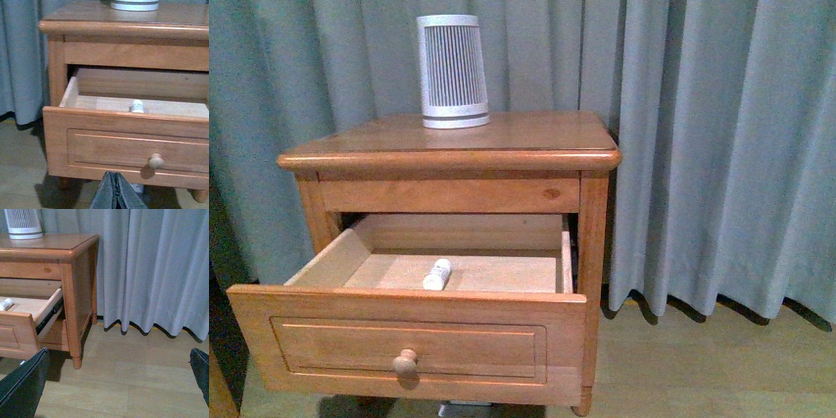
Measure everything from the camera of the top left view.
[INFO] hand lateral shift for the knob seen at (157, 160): right by 4.0 inches
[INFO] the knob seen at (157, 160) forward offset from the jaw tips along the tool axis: 9.6 inches
